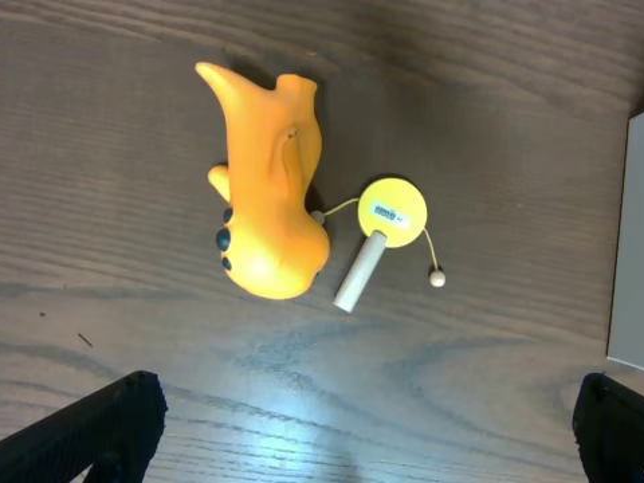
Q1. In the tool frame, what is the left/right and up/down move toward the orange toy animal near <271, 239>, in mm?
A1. left by 52 mm; down by 37 mm

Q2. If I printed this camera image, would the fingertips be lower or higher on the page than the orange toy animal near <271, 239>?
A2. lower

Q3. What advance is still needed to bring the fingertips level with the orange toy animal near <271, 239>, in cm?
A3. 15.6 cm

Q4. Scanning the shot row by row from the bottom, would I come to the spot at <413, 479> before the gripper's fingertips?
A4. yes

